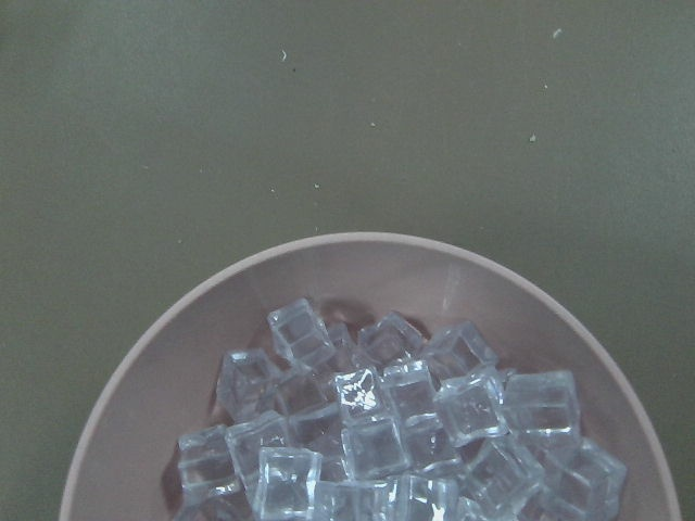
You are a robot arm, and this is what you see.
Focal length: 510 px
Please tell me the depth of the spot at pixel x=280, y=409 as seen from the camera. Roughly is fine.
21 centimetres
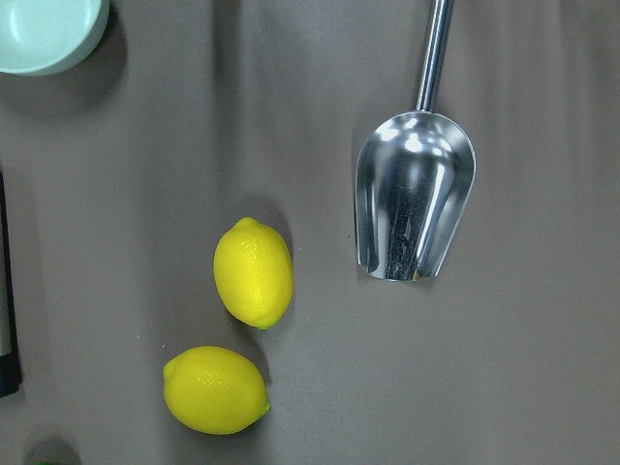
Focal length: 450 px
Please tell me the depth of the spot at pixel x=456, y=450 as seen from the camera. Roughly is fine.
41 centimetres
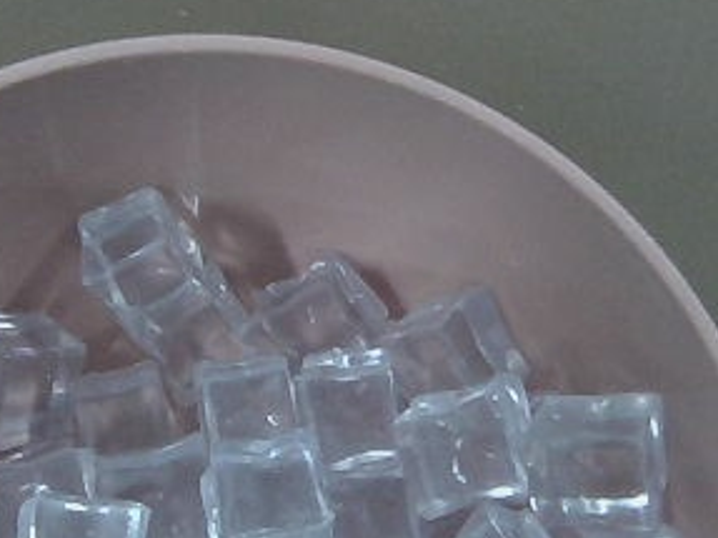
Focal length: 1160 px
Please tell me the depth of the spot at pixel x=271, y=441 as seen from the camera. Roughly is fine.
23 centimetres
